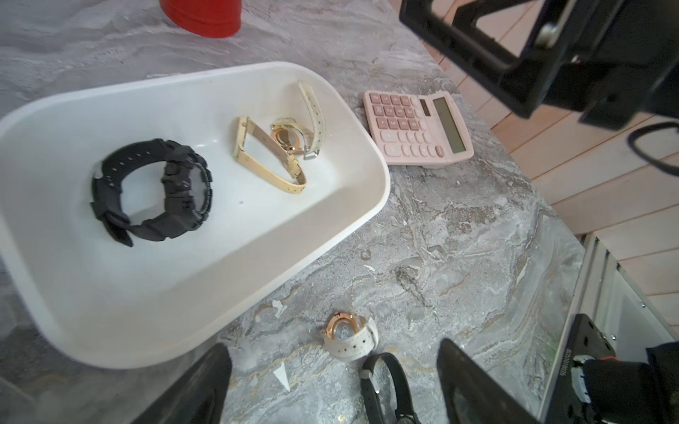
Input: Do you disagree or agree: the gripper isn't to the left of the black-strapped watch near (386, 382) in the wrist camera image.
Output: disagree
Input: If a tool sweeps the black watch near (154, 190) rightward in the camera image, does the black watch near (154, 190) get closer to the black-strapped watch near (386, 382)?
Output: yes
